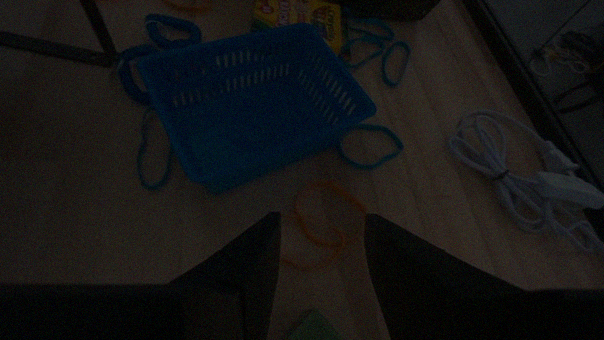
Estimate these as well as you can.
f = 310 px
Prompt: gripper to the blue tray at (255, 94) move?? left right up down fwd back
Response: 0.054 m to the left, 0.021 m up, 0.208 m forward

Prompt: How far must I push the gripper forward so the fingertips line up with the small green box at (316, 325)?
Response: 0.048 m

